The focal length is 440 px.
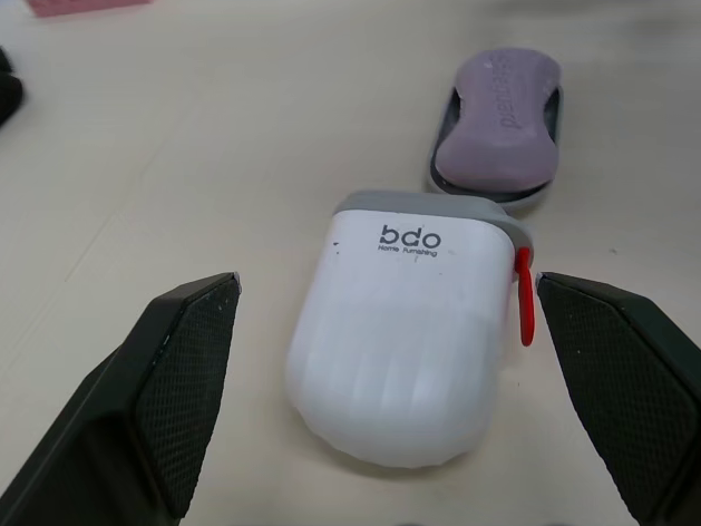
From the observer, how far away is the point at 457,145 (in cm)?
17.5

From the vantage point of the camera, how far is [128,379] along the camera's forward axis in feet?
0.20

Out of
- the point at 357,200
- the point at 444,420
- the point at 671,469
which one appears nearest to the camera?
the point at 671,469

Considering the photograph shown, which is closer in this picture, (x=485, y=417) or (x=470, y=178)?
(x=485, y=417)

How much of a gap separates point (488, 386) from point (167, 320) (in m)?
0.08

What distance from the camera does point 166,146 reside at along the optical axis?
0.25 meters

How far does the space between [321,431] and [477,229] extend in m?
0.07

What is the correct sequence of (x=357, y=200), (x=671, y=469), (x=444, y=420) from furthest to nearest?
1. (x=357, y=200)
2. (x=444, y=420)
3. (x=671, y=469)

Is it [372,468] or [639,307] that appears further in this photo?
[372,468]

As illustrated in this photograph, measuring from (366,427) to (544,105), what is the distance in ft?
0.50

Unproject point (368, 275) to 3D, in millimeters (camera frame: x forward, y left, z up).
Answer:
(131, -5, -4)

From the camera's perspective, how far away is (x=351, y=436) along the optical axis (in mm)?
110

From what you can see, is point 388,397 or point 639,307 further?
point 388,397

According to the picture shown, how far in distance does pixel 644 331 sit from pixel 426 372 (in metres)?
0.05

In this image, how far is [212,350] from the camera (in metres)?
0.08

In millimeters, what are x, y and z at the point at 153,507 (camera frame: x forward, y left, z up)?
(64, 29, -37)

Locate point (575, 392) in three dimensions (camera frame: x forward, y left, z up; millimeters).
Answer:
(87, -46, -26)

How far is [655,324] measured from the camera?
0.07 m

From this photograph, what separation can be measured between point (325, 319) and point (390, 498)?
0.05 m

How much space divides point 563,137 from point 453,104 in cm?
5.1

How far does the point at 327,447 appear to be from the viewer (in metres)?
0.13

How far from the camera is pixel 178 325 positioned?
0.07 meters

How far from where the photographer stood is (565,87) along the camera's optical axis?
0.670 ft
